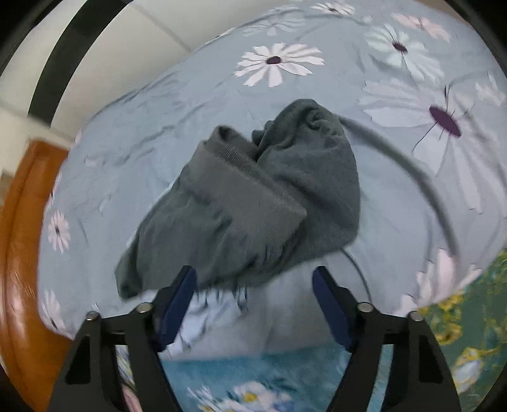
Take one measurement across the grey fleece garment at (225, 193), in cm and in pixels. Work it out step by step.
Physical size ≈ 16.9 cm
Edge pixels: (208, 139), (256, 285)
Size in pixels = √((256 − 208)² + (285 − 139)²) = 154 px
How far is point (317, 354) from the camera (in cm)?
18.7
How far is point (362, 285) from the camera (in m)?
0.159
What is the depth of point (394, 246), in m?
0.151
